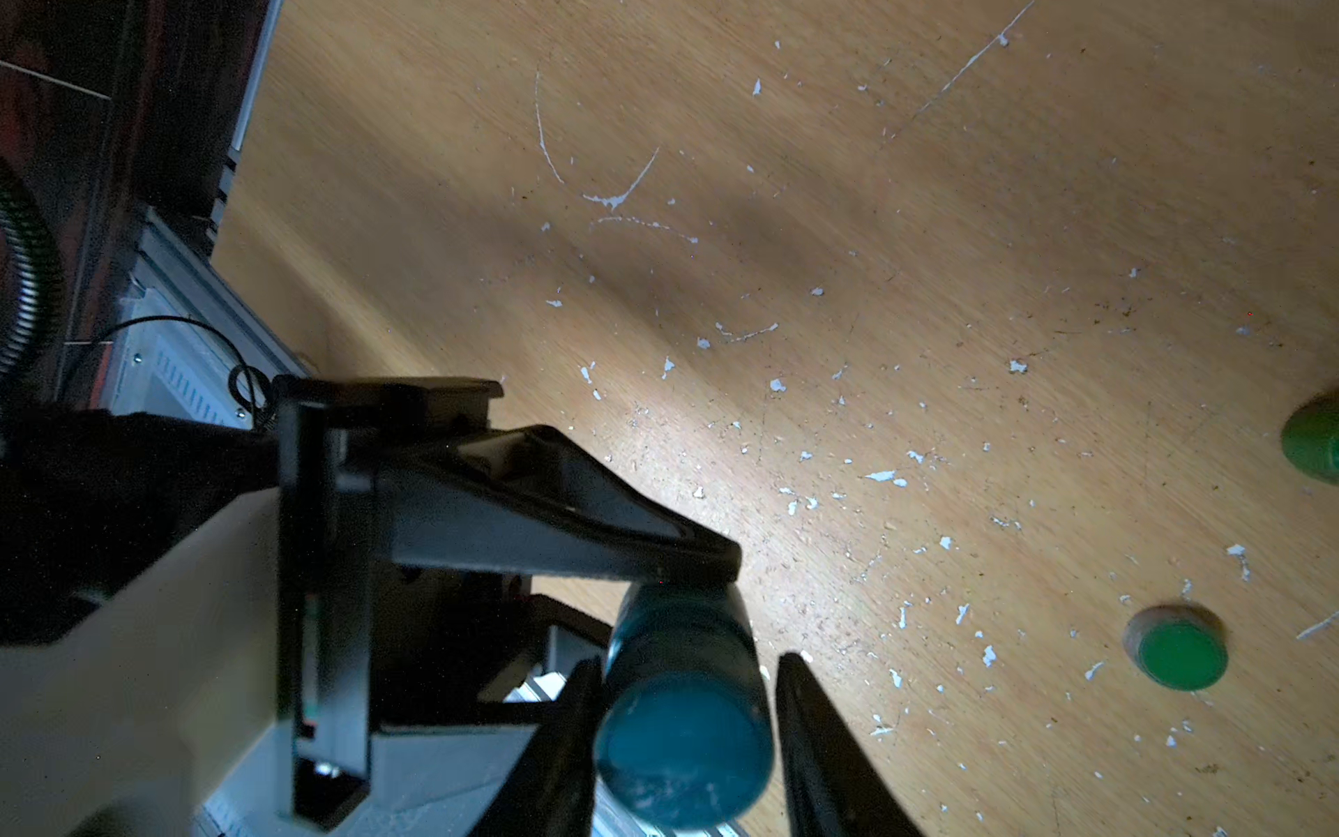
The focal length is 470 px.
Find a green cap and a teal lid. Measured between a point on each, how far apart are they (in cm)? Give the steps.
Green cap: at (1183, 655), depth ≈ 21.3 cm
Teal lid: at (681, 742), depth ≈ 7.6 cm
Difference across the image ≈ 23.6 cm
Depth difference = 21.3 − 7.6 = 13.7 cm
Distance = √(difference across the image² + depth difference²) = √(23.6² + 13.7²) = 27.3 cm
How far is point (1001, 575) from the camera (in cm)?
24.4
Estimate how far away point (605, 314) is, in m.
0.298
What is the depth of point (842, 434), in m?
0.261
